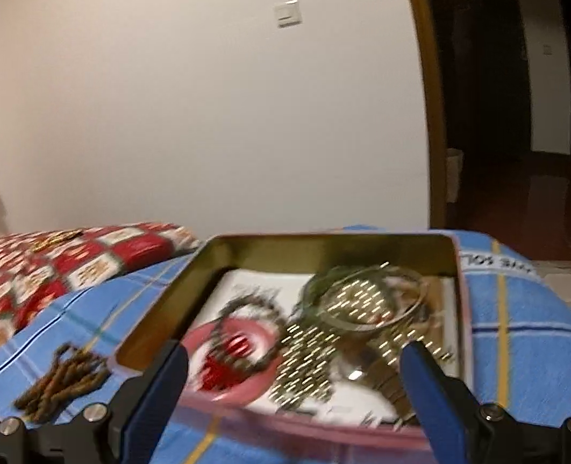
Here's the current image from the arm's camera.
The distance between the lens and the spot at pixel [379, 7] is 90.0 centimeters.
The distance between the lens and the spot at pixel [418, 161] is 111.7 centimeters.
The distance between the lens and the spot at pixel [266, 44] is 108.1 centimeters.
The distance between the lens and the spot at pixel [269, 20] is 103.5 centimeters.
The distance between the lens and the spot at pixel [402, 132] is 108.9 centimeters.
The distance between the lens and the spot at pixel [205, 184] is 144.5 centimeters.
